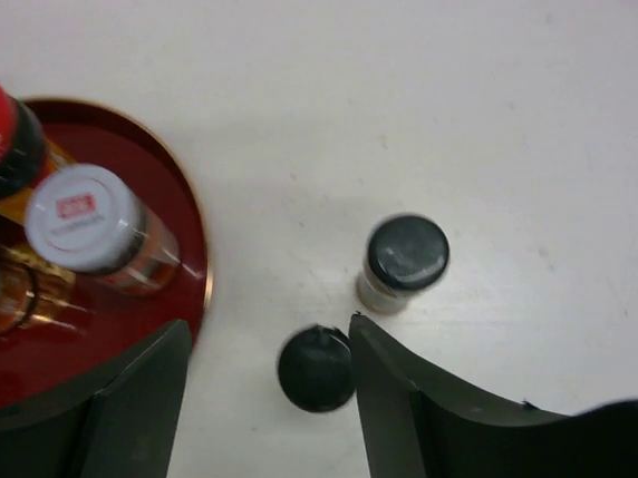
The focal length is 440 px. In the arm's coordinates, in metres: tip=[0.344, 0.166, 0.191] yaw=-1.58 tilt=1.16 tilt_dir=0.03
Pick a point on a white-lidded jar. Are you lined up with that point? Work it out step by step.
White-lidded jar: at (88, 225)
Going straight down, the gripper lands at: (289, 350)
Error right in the picture ≈ -0.111 m
Error up in the picture ≈ 0.071 m
Picture right, in the arm's axes = (cos(yaw), sin(yaw)) = (cos(-1.58), sin(-1.58)) = (-0.009, -1.000)
Picture up, in the arm's axes = (-sin(yaw), cos(yaw)) = (1.000, -0.009)
Move = error right * picture right + error up * picture up = -0.111 * (-0.009, -1.000) + 0.071 * (1.000, -0.009) = (0.072, 0.110) m
New position = tip + move = (0.344, 0.166) + (0.072, 0.110) = (0.416, 0.276) m
Distance to move = sqrt(0.072^2 + 0.110^2) = 0.131 m
Lined up (within 0.02 m)? 0.131 >= 0.02, so no
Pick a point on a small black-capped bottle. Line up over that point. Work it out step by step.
Small black-capped bottle: at (408, 247)
Going straight down, the gripper lands at: (289, 350)
Error right in the picture ≈ 0.062 m
Error up in the picture ≈ 0.049 m
Picture right, in the arm's axes = (cos(yaw), sin(yaw)) = (cos(-1.58), sin(-1.58)) = (-0.009, -1.000)
Picture up, in the arm's axes = (-sin(yaw), cos(yaw)) = (1.000, -0.009)
Move = error right * picture right + error up * picture up = 0.062 * (-0.009, -1.000) + 0.049 * (1.000, -0.009) = (0.048, -0.062) m
New position = tip + move = (0.344, 0.166) + (0.048, -0.062) = (0.392, 0.104) m
Distance to move = sqrt(0.048^2 + (-0.062)^2) = 0.078 m
Lined up already (within 0.02 m)? 0.078 >= 0.02, so no
